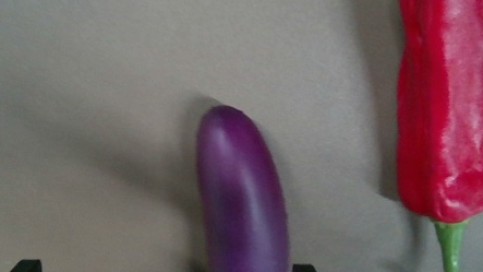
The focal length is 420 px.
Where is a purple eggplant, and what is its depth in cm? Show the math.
Position in the image: (245, 221)
Edge pixels: (206, 246), (288, 245)
Apparent span = √((288 − 206)² + (246 − 245)²) = 82 px
Actual span ≈ 3.8 cm
Distance = focal length × actual span / apparent span = 420 × 3.8 / 82 = 19.5 cm
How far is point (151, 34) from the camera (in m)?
0.209
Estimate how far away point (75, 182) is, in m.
0.223
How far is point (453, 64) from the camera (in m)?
0.173
